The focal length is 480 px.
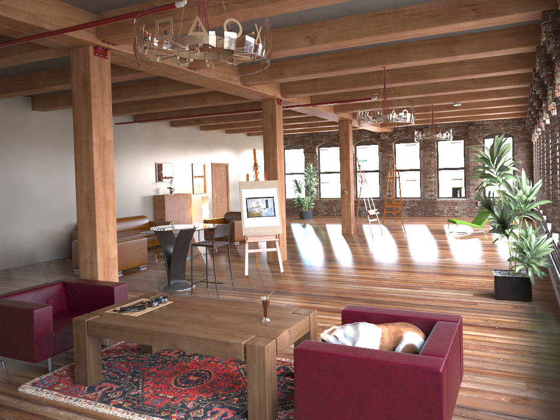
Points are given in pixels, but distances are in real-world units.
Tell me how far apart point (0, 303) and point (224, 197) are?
39.9ft

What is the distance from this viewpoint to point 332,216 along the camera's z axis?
1842 centimetres

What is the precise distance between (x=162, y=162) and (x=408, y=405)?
38.5 feet

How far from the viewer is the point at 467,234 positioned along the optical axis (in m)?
12.3

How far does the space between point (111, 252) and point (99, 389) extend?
6.11 ft

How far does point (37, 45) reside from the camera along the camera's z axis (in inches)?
215

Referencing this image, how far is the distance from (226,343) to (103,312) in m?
1.35

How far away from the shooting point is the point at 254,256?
9.92m

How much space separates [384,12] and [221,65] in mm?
2679

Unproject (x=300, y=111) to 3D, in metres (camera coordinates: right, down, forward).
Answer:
(0.46, -1.72, 10.93)

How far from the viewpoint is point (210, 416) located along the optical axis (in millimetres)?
3293

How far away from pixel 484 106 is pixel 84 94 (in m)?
9.48

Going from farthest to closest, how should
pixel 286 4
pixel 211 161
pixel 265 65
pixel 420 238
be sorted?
pixel 211 161 > pixel 420 238 > pixel 286 4 > pixel 265 65

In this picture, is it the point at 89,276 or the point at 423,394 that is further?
the point at 89,276

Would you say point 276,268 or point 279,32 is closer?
point 279,32

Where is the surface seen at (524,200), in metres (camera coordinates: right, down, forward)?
(2.91, 0.16, 5.77)

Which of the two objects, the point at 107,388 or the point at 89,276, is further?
the point at 89,276

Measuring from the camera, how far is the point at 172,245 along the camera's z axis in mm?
7393

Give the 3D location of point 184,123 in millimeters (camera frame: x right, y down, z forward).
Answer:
(-2680, -1806, 13605)

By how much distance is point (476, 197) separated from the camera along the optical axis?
20.7 ft

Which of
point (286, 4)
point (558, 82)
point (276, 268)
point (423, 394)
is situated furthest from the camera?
point (276, 268)

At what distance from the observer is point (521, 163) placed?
51.0ft

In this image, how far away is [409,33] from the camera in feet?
17.0
